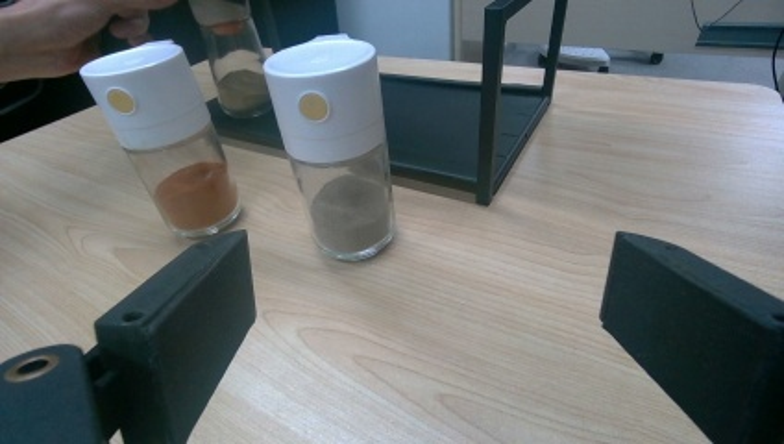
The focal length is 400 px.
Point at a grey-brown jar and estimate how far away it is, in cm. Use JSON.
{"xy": [337, 147], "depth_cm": 21.6}
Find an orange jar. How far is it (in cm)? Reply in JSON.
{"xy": [174, 147], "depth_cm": 26.0}
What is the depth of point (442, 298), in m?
0.244
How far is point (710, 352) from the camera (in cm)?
7.0
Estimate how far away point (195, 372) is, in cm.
6.9
